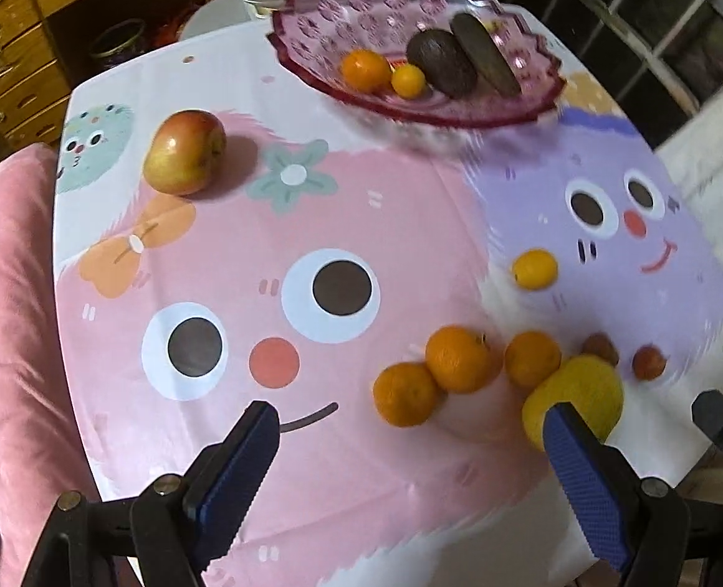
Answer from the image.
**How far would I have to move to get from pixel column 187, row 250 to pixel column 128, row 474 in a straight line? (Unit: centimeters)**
17.1cm

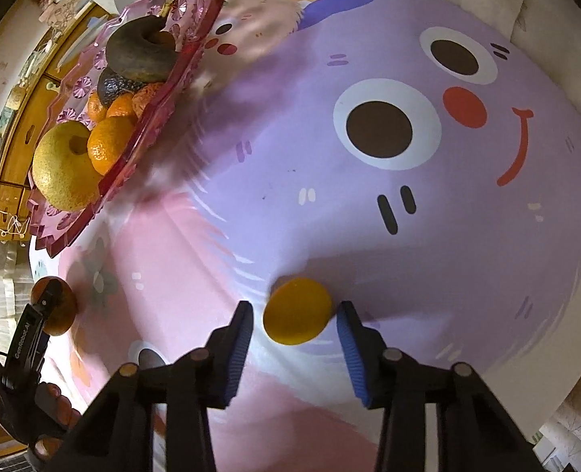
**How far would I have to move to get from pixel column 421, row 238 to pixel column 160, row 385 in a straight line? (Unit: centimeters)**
13.8cm

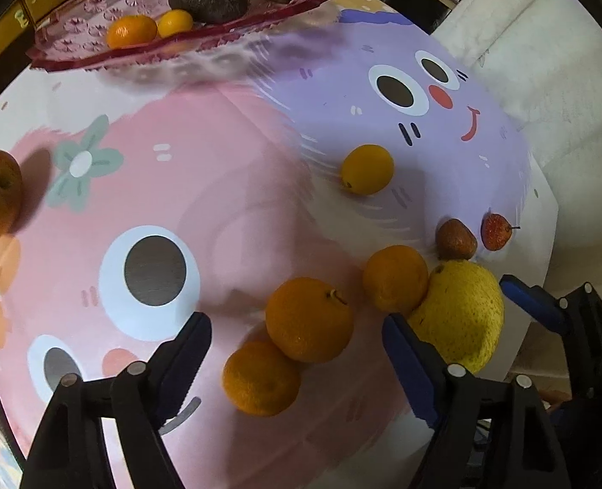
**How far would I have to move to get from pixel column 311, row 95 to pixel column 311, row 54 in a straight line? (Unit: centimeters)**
5.7cm

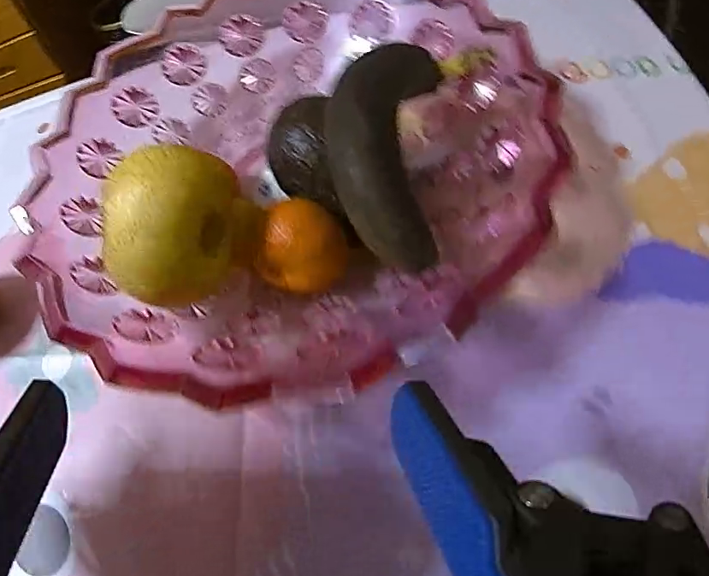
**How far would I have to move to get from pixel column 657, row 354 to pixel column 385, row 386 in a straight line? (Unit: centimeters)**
13.7cm

